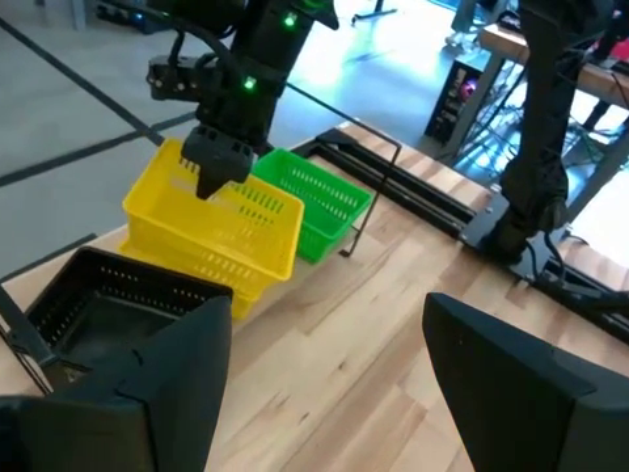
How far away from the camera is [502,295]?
0.635 m

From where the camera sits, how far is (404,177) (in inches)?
30.87

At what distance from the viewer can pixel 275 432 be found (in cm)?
42.2

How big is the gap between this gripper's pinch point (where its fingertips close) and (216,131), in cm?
26.6

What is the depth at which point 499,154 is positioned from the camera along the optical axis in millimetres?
2534

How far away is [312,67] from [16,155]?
221.1 centimetres

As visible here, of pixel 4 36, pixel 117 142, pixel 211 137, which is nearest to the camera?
pixel 211 137

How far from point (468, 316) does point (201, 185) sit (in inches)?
14.71

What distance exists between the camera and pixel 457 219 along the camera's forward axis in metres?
0.732

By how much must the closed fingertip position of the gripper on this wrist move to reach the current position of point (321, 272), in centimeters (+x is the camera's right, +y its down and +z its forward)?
(0.6, 3.0, 48.6)

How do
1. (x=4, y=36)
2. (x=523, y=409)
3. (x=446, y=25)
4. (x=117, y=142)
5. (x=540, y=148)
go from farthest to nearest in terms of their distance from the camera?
(x=446, y=25) > (x=4, y=36) > (x=117, y=142) > (x=540, y=148) > (x=523, y=409)

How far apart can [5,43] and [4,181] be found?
60.11 inches

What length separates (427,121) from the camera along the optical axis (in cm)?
304.1

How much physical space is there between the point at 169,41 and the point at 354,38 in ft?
5.653

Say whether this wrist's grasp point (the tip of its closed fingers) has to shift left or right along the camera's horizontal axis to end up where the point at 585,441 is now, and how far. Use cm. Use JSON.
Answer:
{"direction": "right", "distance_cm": 3.3}

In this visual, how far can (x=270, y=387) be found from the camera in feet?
1.494

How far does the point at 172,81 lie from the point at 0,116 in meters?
2.379

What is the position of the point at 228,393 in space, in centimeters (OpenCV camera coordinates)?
(-9.1, 16.6, 43.9)

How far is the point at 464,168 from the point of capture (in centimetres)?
241.6

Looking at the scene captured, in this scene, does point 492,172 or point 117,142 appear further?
point 492,172

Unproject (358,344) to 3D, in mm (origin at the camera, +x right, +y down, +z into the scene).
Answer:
(53, 132, 520)

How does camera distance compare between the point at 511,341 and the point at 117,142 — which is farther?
the point at 117,142

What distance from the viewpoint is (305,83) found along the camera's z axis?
311.2cm

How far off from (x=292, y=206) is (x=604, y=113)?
2.999 metres

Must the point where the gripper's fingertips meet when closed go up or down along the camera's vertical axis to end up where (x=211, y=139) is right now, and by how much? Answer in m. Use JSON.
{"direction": "up", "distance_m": 0.098}

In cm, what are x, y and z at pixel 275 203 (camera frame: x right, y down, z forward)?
(-4.3, -3.5, 46.1)

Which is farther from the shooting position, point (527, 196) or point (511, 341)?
point (527, 196)
